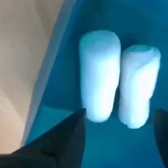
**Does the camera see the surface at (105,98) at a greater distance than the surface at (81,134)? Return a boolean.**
True

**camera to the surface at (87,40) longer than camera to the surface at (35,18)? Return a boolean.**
False

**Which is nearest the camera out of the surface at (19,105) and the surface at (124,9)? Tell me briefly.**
That's the surface at (124,9).

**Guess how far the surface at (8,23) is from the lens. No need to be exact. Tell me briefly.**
Approximately 14 centimetres.

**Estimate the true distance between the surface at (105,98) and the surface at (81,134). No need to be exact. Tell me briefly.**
My estimate is 5 centimetres.

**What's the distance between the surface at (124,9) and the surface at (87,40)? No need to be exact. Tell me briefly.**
They're about 5 centimetres apart.

